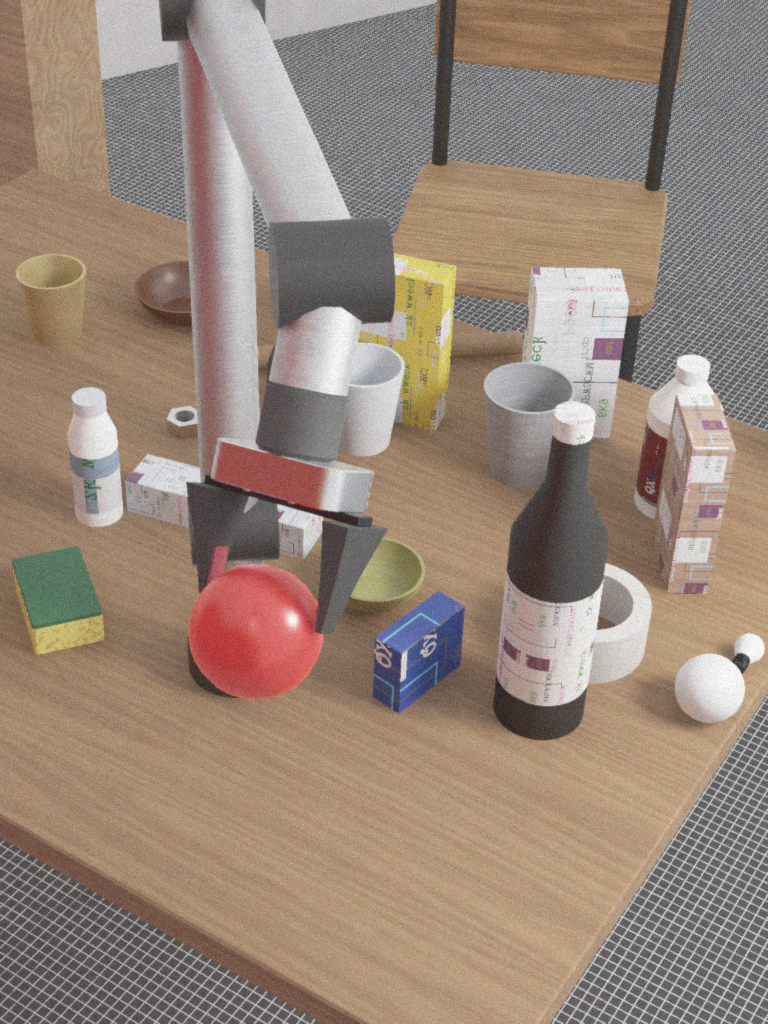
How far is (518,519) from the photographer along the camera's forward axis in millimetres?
1287

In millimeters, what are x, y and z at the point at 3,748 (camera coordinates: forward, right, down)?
(1353, -307, 191)

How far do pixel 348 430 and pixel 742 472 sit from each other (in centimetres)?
39.6

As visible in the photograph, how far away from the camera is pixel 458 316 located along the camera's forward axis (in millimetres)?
3465

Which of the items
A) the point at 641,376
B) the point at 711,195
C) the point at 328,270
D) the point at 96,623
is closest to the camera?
the point at 328,270

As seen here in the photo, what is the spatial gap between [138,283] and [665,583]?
69.8 cm

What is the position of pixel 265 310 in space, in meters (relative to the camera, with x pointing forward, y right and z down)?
(1.889, -0.133, -0.227)

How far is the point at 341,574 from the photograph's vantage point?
984 mm

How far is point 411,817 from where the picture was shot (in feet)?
4.294

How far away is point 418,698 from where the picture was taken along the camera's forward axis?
1412 millimetres

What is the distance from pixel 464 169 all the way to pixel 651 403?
150.9cm

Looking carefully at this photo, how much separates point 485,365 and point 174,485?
414 millimetres

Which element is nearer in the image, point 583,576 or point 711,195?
point 583,576

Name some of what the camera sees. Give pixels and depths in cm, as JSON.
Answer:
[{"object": "box", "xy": [579, 332], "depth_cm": 163.5}]

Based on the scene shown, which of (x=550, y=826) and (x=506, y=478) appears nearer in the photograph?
(x=550, y=826)

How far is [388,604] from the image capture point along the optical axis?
57.65 inches

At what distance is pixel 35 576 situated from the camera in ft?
4.805

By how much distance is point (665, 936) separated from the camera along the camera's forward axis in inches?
88.50
